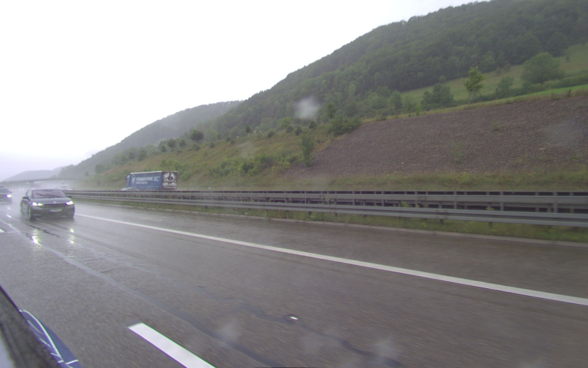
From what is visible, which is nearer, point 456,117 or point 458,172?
point 458,172

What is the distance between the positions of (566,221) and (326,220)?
721 cm

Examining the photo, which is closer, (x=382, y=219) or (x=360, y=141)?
(x=382, y=219)

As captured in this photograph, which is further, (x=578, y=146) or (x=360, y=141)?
(x=360, y=141)

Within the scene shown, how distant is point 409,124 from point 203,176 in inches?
1686

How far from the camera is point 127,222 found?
1363cm

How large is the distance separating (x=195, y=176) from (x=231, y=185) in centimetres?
1896

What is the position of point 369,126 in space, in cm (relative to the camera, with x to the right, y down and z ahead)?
(1510, -1033, 5736)

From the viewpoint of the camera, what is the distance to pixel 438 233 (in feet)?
30.9

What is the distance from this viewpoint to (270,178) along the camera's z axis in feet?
161

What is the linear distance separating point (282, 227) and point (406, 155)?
30892 millimetres

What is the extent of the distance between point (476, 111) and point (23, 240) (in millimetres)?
52005

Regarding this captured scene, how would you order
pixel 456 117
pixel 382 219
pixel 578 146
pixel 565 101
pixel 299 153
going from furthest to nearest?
pixel 299 153 > pixel 456 117 > pixel 565 101 > pixel 578 146 > pixel 382 219

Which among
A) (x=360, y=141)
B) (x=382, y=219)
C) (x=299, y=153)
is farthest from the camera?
(x=299, y=153)

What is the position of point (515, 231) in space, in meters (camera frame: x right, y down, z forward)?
(6.11, 1.28, 8.27)

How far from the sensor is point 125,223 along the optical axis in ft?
44.6

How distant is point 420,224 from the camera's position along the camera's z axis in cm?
998

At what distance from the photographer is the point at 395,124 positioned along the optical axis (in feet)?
173

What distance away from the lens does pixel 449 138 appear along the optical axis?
131 ft

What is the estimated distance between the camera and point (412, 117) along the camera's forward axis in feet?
175

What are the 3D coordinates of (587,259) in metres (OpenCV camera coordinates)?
(7.16, 1.78, 7.34)

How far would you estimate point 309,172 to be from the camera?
46.9 metres

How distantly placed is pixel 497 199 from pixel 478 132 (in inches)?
1399
